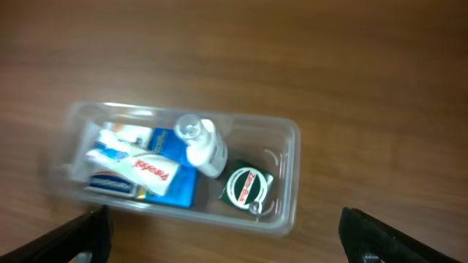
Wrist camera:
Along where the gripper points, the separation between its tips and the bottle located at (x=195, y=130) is 154 millimetres.
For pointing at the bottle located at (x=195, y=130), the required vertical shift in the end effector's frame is down.
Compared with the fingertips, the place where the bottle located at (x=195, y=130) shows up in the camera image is higher.
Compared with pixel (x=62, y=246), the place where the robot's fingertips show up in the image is higher.
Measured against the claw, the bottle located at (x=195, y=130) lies left.
